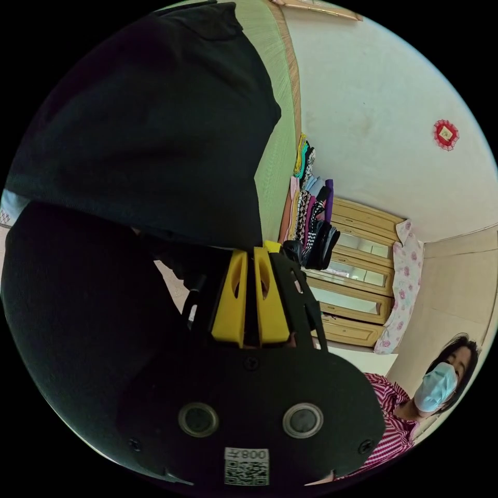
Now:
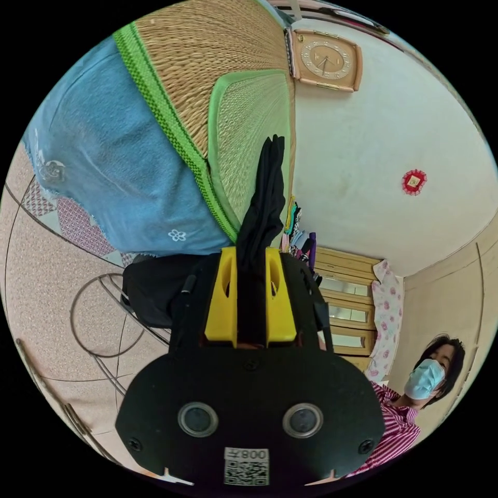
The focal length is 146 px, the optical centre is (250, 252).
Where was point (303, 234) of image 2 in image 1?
[317, 181]
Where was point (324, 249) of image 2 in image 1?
[342, 201]
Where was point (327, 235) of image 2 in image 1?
[346, 182]
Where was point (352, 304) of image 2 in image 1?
[370, 265]
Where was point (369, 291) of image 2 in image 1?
[389, 253]
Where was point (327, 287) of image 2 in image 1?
[344, 243]
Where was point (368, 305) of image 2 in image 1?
[387, 268]
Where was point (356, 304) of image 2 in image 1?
[374, 265]
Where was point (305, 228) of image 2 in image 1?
[320, 174]
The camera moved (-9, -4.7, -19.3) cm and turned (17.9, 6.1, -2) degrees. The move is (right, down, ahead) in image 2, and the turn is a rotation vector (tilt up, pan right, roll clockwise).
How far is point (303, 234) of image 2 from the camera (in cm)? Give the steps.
In image 1: (317, 181)
Lens distortion: too large to triangulate
Depth ≈ 167.9 cm
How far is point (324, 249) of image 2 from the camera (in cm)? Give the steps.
In image 1: (342, 201)
Lens distortion: too large to triangulate
Depth ≈ 210.3 cm
